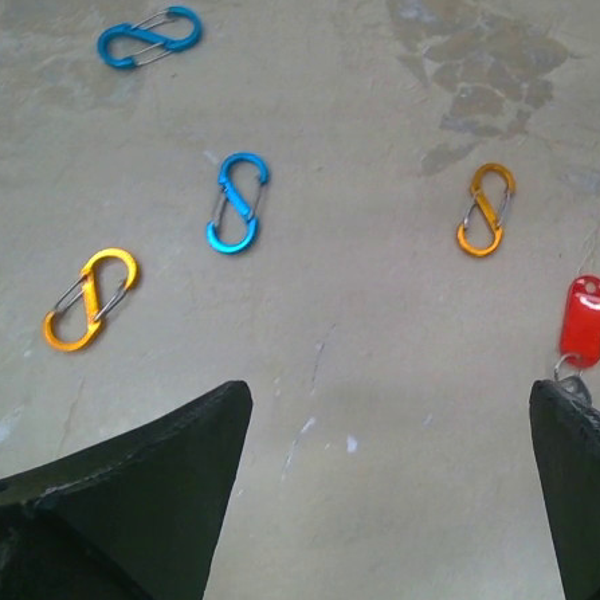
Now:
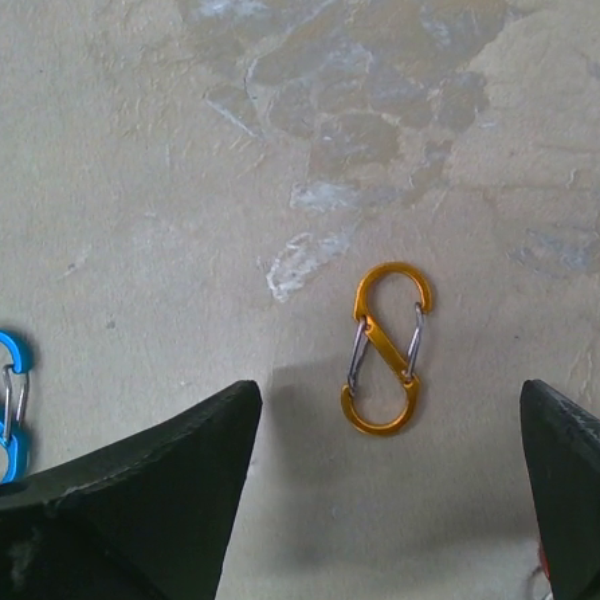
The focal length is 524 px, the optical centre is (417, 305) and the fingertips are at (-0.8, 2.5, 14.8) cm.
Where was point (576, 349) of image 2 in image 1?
[587, 232]
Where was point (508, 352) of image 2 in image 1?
[550, 226]
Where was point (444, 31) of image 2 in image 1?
[533, 56]
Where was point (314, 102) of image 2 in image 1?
[458, 75]
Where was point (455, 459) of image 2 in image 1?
[515, 280]
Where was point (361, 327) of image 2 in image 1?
[475, 195]
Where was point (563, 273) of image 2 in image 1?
[583, 191]
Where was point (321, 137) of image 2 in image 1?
[460, 94]
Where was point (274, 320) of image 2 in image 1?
[421, 184]
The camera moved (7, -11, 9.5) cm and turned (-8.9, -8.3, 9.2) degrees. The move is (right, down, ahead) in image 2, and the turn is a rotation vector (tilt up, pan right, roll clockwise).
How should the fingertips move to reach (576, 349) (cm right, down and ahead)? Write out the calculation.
Same point in image 1: (587, 232)
Lens distortion: small
Corrected for the turn = (587, 232) rotated by (8.9, 8.3, -9.2) degrees = (662, 104)
Shift in y = 104 − 349 = -245 px
Pixels from centre = 104 − 305 = -201 px
Depth = (focal length × move down − pixels from centre × move ahead) / shift = (524 × (-11) − (-201) × 9.5) / (-245) = (-5764 − (-1909.5)) / (-245) = -3854.5 / (-245) = 15.7 cm
Right of the camera = (x − centre x) × depth / focal length = (576 − 417) × 15.7 / 524 = 4.8 cm
Down from the camera = (y − centre y) × depth / focal length = (349 − 305) × 15.7 / 524 = 1.3 cm
Offset = (right, down, depth) − fingertips = (4.8, 1.3, 15.7) − (-0.8, 2.5, 14.8) = (5.6, -1.2, 0.9) cm
Between the fingers? no
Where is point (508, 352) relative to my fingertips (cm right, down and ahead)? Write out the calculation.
Same point in image 1: (550, 226)
Lens distortion: small
Corrected for the turn = (550, 226) rotated by (8.9, 8.3, -9.2) degrees = (619, 105)
Shift in y = 105 − 352 = -247 px
Pixels from centre = 105 − 305 = -200 px
Depth = (focal length × move down − pixels from centre × move ahead) / shift = (524 × (-11) − (-200) × 9.5) / (-247) = (-5764 − (-1900)) / (-247) = -3864 / (-247) = 15.6 cm
Right of the camera = (x − centre x) × depth / focal length = (508 − 417) × 15.6 / 524 = 2.7 cm
Down from the camera = (y − centre y) × depth / focal length = (352 − 305) × 15.6 / 524 = 1.4 cm
Offset = (right, down, depth) − fingertips = (2.7, 1.4, 15.6) − (-0.8, 2.5, 14.8) = (3.5, -1.1, 0.8) cm
Between the fingers? maybe
